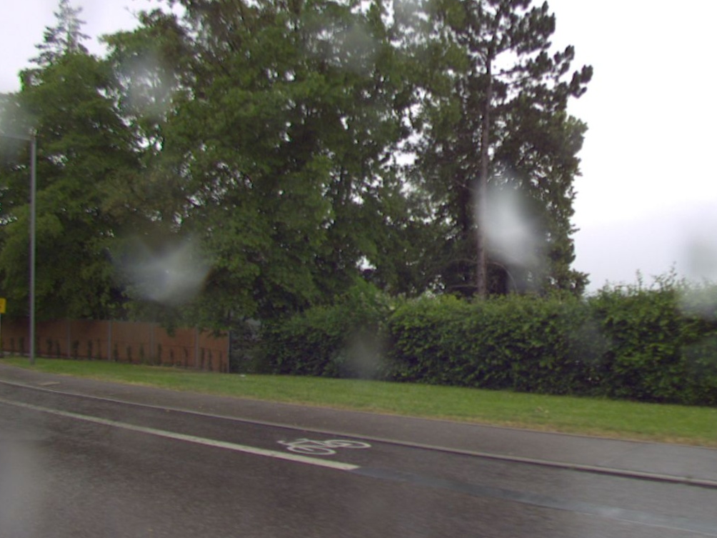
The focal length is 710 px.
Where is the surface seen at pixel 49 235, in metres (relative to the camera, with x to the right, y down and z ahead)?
(-12.81, -1.31, 31.77)

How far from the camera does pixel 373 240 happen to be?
2848 cm

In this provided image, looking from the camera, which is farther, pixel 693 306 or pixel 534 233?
pixel 534 233

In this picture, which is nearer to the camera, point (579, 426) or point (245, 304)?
point (579, 426)

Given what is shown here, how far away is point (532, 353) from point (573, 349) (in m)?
0.98

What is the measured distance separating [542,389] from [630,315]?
266cm

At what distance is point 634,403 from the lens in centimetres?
1412

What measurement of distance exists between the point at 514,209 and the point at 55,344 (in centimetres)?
2317

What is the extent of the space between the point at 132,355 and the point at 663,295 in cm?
2551

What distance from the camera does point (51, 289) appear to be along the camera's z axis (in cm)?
3381

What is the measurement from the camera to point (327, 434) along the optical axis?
425 inches

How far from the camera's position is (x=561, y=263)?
34.4m

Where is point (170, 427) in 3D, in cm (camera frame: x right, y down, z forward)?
(-322, 268, 1264)

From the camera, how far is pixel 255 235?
2190cm

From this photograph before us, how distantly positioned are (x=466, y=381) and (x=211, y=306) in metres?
8.63

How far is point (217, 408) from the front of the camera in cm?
1505

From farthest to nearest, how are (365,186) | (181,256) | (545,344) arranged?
1. (365,186)
2. (181,256)
3. (545,344)

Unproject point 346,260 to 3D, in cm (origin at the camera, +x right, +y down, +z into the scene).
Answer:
(-37, -26, 2459)

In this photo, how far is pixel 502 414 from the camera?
38.7 ft

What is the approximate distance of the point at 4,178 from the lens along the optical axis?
36.1m

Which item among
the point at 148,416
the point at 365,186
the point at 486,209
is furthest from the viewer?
the point at 486,209

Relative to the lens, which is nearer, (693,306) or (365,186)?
(693,306)

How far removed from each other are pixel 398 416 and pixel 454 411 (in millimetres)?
1323
